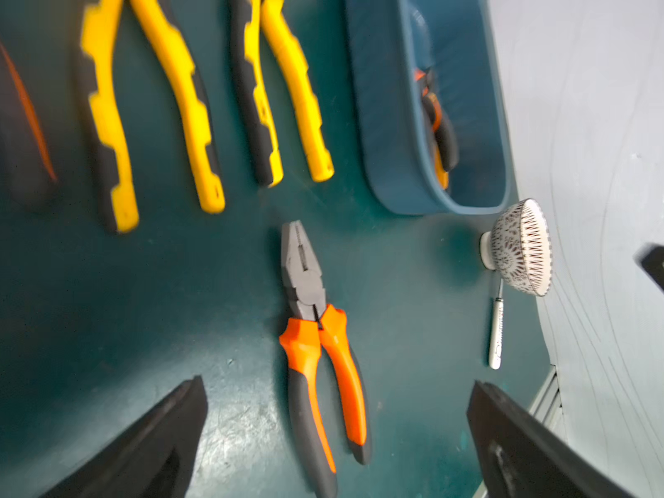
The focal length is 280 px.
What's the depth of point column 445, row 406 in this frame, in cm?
about 28 cm

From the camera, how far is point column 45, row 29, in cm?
about 12 cm

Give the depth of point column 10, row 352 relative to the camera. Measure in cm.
about 11 cm

